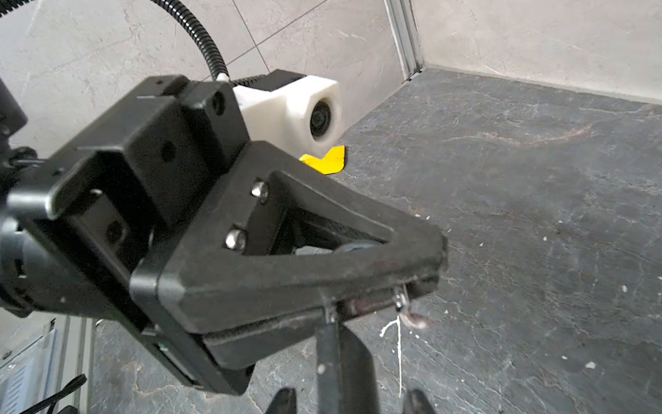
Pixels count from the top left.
The spot at (257, 100) lies at roughly 17 cm from the camera.
Along the camera's viewing axis, the spot at (82, 379) is 42 cm out.
In this photo, of the spot at (7, 285) and the spot at (80, 260), the one closer to the camera is the spot at (80, 260).
Of the two, the spot at (624, 74) and the spot at (418, 376), the one nearest the camera is the spot at (418, 376).
In camera coordinates, the spot at (483, 84) has a depth of 56 cm.
Measured in 3D, the distance from the spot at (418, 376) to the spot at (82, 379) is 38 cm.
As the crow flies, the spot at (257, 100) to the spot at (7, 285) is 12 cm.
